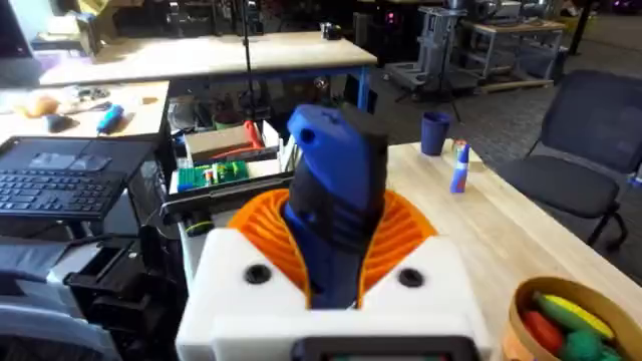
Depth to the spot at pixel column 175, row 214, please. 60.9 cm.
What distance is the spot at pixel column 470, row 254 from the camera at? 67.2 cm.
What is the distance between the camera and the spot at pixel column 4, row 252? 38.7 cm.
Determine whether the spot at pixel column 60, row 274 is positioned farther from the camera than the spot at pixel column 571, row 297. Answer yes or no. No.
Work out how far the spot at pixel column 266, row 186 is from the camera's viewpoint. 63.7 cm.
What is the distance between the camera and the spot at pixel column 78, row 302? 36.0 cm.
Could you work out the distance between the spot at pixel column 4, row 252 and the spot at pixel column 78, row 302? 10.9 cm.
